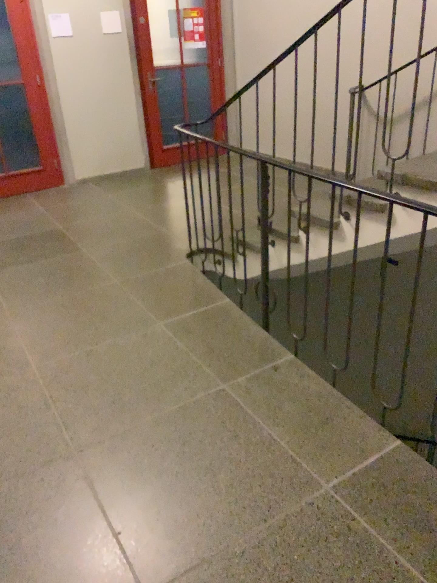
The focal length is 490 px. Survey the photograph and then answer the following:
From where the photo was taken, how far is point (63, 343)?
2.61 m

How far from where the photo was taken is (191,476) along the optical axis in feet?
5.79

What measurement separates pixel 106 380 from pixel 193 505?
0.84 metres

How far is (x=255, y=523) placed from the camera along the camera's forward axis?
5.17ft

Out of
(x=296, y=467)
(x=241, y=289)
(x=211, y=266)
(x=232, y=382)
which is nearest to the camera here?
(x=296, y=467)

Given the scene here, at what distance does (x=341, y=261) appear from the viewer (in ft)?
8.82

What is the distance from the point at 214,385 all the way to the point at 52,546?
3.08 ft

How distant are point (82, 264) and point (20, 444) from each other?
1789mm

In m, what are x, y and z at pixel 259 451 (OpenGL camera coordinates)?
(0.16, -0.63, -1.86)

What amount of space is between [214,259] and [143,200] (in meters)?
1.79

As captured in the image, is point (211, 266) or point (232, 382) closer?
point (232, 382)

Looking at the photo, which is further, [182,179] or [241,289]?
[182,179]

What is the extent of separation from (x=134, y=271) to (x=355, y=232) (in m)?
1.81

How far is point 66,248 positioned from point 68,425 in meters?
2.10

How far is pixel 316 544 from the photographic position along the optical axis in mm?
1509

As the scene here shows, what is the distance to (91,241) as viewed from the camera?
3.94m

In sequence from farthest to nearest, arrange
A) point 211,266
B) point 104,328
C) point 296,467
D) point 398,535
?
point 211,266 → point 104,328 → point 296,467 → point 398,535

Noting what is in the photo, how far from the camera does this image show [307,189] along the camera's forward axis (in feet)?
7.34

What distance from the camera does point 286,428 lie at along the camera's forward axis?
1.95m

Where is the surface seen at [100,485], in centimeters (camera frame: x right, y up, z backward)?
(-42, -72, -175)

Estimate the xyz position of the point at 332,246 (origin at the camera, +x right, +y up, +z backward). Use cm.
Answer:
(66, 23, -281)

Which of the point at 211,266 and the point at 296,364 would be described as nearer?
the point at 296,364

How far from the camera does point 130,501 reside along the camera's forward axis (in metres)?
1.68
